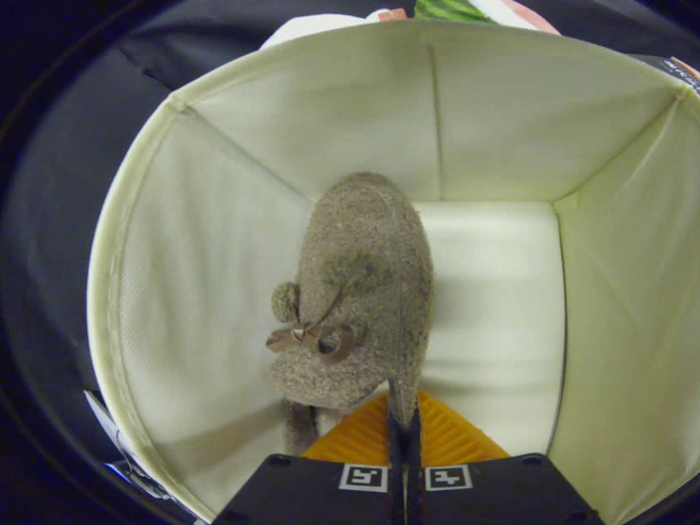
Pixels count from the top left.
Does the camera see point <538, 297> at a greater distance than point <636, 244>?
yes

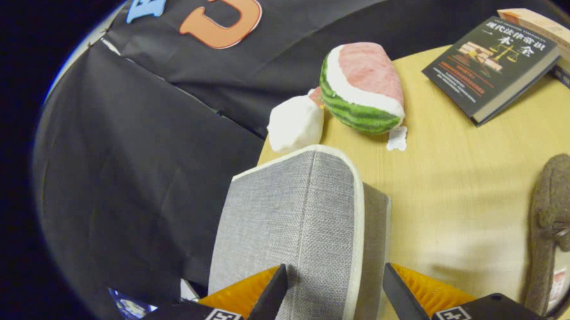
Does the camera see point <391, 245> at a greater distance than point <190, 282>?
no

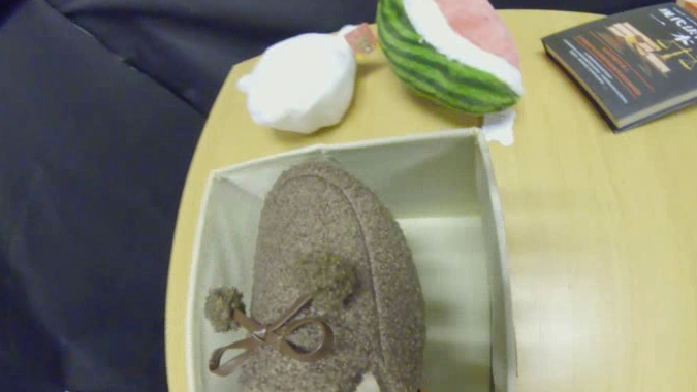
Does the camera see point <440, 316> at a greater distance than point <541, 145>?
no

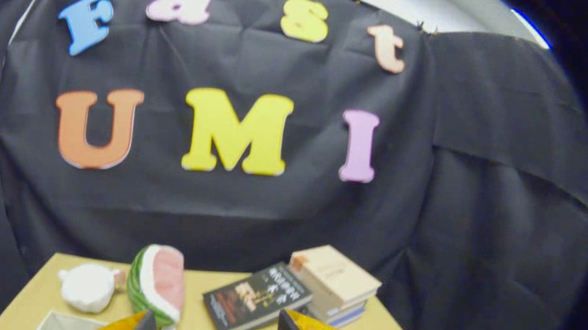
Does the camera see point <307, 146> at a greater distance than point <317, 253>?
yes

